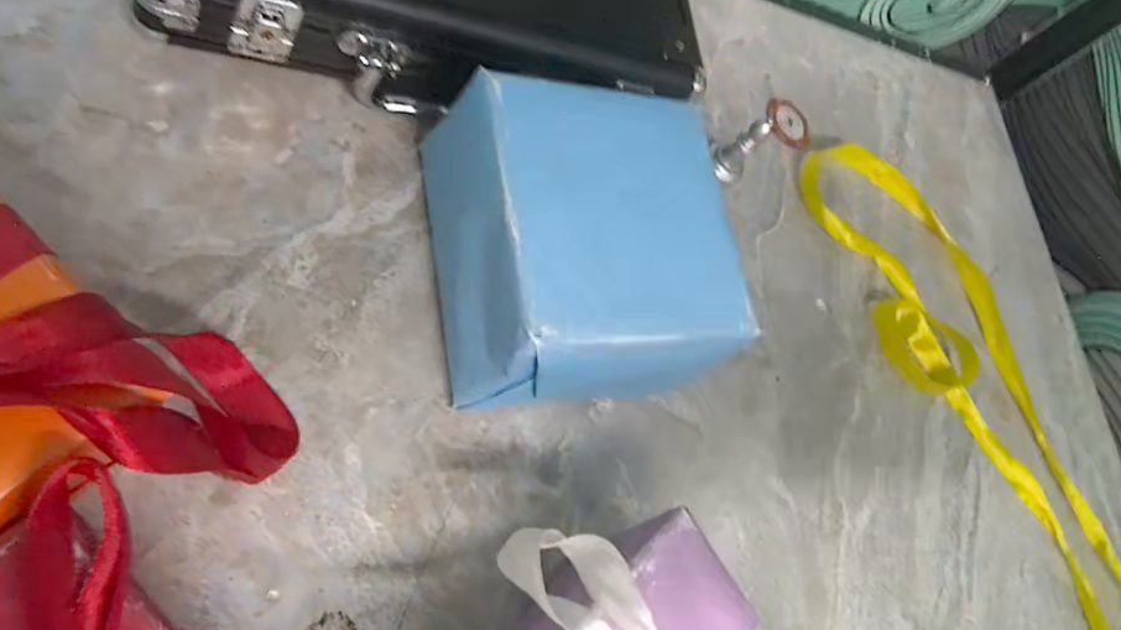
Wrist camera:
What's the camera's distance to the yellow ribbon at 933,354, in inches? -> Around 23.9 in
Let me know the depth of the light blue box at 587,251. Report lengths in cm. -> Around 37.5 cm
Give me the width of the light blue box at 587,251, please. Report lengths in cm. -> Around 14.7 cm
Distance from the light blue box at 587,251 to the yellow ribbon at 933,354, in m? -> Around 0.348 m
